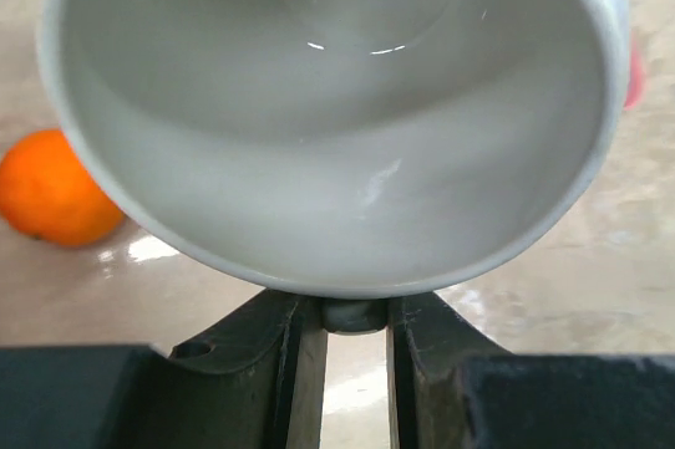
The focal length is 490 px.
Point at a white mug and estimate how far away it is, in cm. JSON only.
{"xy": [345, 82], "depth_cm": 13.3}
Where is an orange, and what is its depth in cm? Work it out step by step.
Location: (44, 192)
Edges: (12, 148), (84, 244)
Span in pixels = √((84 - 12)² + (244 - 148)²) = 120 px
Physical span ≈ 7.1 cm
Distance from the camera = focal length · physical span / span in pixels = 490 · 7.1 / 120 = 29.0 cm
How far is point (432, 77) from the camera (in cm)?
12.9
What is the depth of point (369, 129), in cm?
13.0
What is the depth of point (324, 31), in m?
0.134
